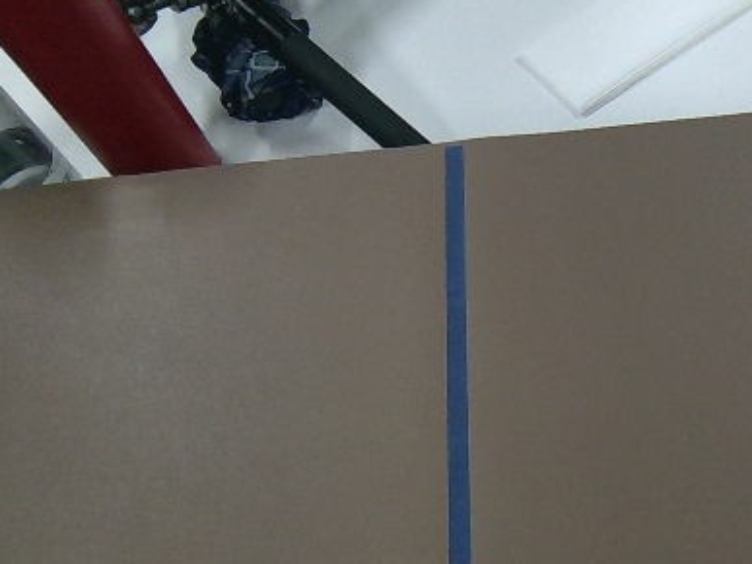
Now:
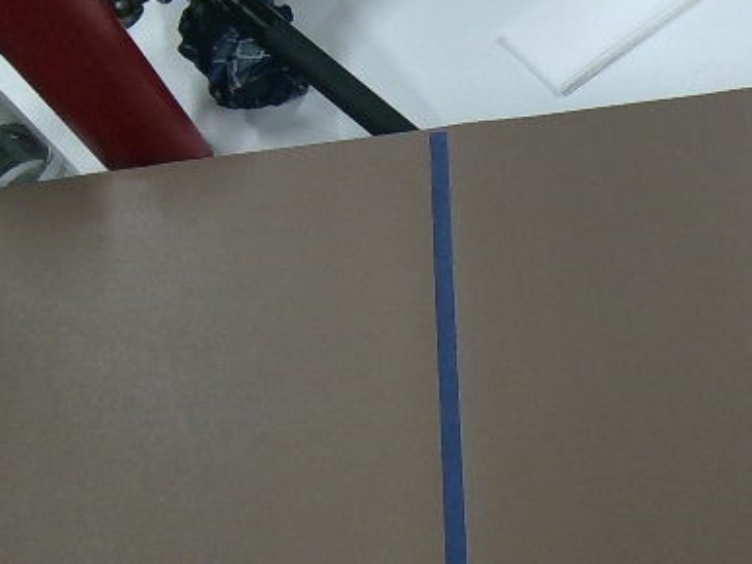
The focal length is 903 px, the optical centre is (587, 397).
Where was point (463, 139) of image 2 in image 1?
[479, 153]
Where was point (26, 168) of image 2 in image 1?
[30, 173]
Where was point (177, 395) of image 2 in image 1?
[173, 409]
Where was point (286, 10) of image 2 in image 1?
[303, 24]
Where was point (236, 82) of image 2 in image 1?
[248, 93]
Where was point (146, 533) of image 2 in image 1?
[133, 553]
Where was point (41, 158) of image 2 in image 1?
[45, 163]
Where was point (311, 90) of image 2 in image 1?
[326, 104]
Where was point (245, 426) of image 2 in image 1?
[243, 443]
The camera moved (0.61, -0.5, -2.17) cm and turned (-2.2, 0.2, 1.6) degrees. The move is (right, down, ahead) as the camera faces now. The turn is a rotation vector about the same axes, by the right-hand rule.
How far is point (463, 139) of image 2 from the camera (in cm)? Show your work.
Match in image 1: (479, 153)
Lens distortion: small
Without the rotation = (479, 153) rotated by (2.2, -0.2, -1.6) degrees = (467, 118)
Shift in y = 118 - 139 = -21 px
Pixels from centre = 118 - 397 = -279 px
Depth = (focal length × move down - pixels from centre × move ahead) / shift = (903 × (-0.5) - (-279) × (-2.17)) / (-21) = (-451.5 - 605.43) / (-21) = -1056.93 / (-21) = 50.3 cm
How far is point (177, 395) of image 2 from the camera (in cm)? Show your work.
Match in image 1: (173, 409)
Lens distortion: small
Without the rotation = (173, 409) rotated by (2.2, -0.2, -1.6) degrees = (169, 386)
Shift in y = 386 - 395 = -9 px, too small to triangulate
Depth by eye ≈ 46.1 cm
